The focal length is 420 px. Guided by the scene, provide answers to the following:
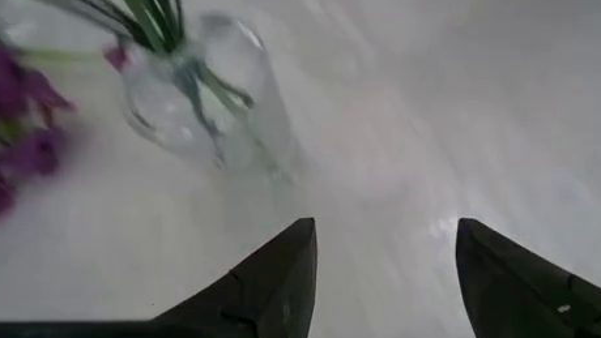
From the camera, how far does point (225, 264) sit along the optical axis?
9.35 inches

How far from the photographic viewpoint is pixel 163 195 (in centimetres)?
26.8

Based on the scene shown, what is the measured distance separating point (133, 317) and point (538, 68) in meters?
0.271

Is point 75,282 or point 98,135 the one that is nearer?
point 75,282

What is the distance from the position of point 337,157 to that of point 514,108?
0.106 metres

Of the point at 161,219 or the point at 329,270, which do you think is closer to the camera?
the point at 329,270

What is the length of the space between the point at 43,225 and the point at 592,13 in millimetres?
368

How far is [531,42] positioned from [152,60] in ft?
0.712

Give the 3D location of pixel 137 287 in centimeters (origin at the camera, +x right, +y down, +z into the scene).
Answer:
(-8.9, 6.6, 24.5)

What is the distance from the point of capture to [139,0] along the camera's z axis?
0.518 feet

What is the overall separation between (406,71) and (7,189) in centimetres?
26.6

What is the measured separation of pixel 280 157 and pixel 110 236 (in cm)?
11.1

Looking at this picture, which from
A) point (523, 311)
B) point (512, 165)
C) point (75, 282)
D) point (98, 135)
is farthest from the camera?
point (98, 135)

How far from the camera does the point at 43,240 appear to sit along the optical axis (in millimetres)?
276

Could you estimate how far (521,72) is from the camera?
24.0cm

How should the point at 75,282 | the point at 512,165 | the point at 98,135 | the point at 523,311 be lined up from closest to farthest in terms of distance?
the point at 523,311, the point at 512,165, the point at 75,282, the point at 98,135

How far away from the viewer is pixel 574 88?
227 mm

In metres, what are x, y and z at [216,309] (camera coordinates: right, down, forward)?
(-0.012, 0.020, 0.063)

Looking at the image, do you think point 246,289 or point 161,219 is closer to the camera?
point 246,289

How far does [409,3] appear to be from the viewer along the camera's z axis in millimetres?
286

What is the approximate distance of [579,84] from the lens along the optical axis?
0.227 meters

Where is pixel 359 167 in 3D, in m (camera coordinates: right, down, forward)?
(0.035, -0.001, 0.241)

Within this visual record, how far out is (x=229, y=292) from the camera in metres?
0.068
